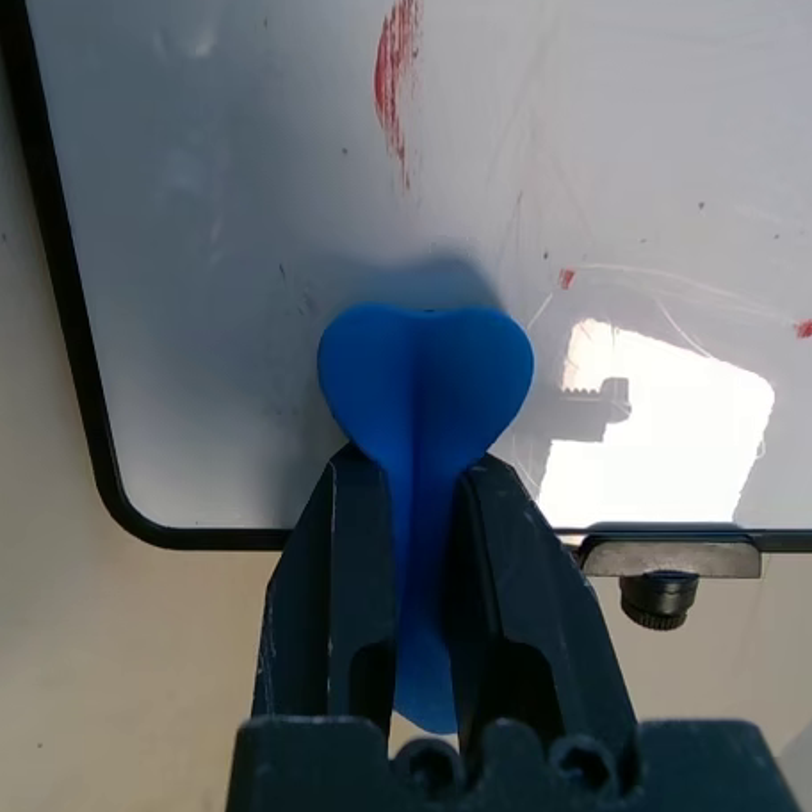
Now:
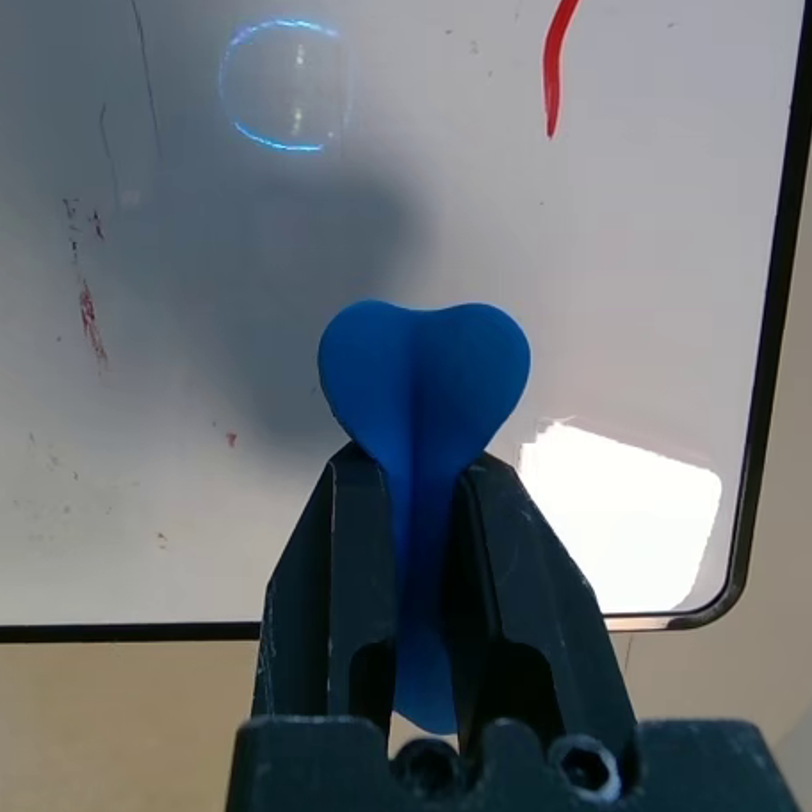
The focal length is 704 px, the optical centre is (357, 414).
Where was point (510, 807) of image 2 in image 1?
on the gripper
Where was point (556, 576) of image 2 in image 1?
on the gripper
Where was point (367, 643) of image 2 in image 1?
on the gripper
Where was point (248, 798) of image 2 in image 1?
on the gripper
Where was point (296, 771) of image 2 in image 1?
on the gripper
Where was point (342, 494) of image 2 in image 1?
on the gripper
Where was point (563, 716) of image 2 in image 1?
on the gripper
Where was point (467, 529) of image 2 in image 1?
on the gripper
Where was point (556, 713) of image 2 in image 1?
on the gripper
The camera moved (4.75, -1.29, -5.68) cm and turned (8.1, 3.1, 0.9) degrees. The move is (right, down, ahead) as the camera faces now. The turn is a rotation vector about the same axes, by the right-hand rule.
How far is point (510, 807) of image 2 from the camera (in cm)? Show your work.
In image 1: it moves with the camera, so can't triangulate
Depth by eye: about 5.8 cm
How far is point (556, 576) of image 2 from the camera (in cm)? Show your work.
In image 1: it moves with the camera, so can't triangulate
Depth by eye: about 8.8 cm
